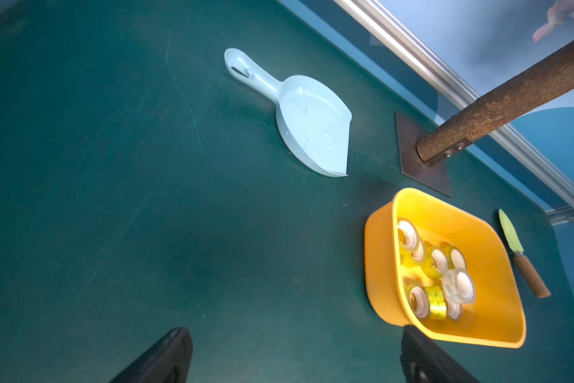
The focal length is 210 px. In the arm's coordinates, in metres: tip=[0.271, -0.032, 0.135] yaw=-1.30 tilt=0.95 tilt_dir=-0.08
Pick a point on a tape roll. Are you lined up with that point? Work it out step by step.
Tape roll: at (458, 285)
Spot straight below the gripper: (238, 313)
Gap right in the picture ≈ 0.288 m
Gap up in the picture ≈ 0.027 m
Picture right, in the arm's axes = (cos(yaw), sin(yaw)) = (cos(-1.30), sin(-1.30)) = (0.267, -0.964)
Picture up, in the arm's axes = (-sin(yaw), cos(yaw)) = (0.964, 0.267)
Move = gap right · picture right + gap up · picture up = 0.288 · (0.267, -0.964) + 0.027 · (0.964, 0.267) = (0.103, -0.270) m
New position = tip + move = (0.271, -0.032) + (0.103, -0.270) = (0.374, -0.302) m
Length of the move = √(0.103² + (-0.270)²) = 0.289 m
Lined up (within 0.02 m)? 0.289 ≥ 0.02, so no
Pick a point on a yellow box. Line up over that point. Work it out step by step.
Yellow box: at (492, 323)
Spot straight below the gripper: (238, 313)
Gap right in the picture ≈ 0.351 m
Gap up in the picture ≈ -0.019 m
Picture right, in the arm's axes = (cos(yaw), sin(yaw)) = (cos(-1.30), sin(-1.30)) = (0.267, -0.964)
Picture up, in the arm's axes = (-sin(yaw), cos(yaw)) = (0.964, 0.267)
Move = gap right · picture right + gap up · picture up = 0.351 · (0.267, -0.964) + (-0.019) · (0.964, 0.267) = (0.075, -0.343) m
New position = tip + move = (0.271, -0.032) + (0.075, -0.343) = (0.346, -0.375) m
Length of the move = √(0.075² + (-0.343)²) = 0.351 m
Already lined up (within 0.02 m)? 0.351 ≥ 0.02, so no
